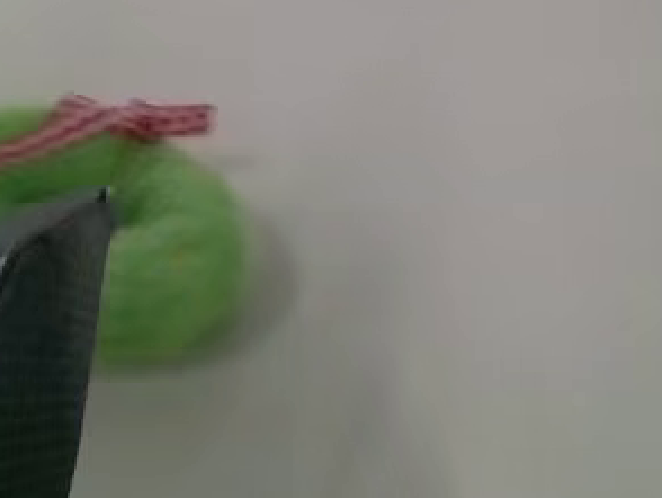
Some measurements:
Prompt: the depth at pixel [199, 212]? Roughly is fine. Tell me briefly.
Response: Close to 17 cm.

Prompt: Which one's nearer, pixel [70, 158] or pixel [12, 359]? Tell me briefly.
Response: Pixel [12, 359] is closer to the camera.

Prompt: camera to pixel [433, 454] distance pls
Roughly is fine. Tell me briefly.
Response: I'd say 16 cm.

Prompt: What distance is pixel [140, 127] from the camera at? Roughly is fine. Tell me briefly.
Response: Pixel [140, 127] sits about 19 cm away.

Prompt: Is pixel [280, 330] more than 39 cm from where the picture was taken? Return a boolean.
Response: false

Prompt: what depth is pixel [300, 494] at
Roughly is fine. Tell me briefly.
Response: The depth is 16 cm.

Prompt: Tell me how far it is between pixel [70, 158] and pixel [433, 454]. Roughly is fine. Tell me briefly.
Response: Roughly 9 cm in a straight line.

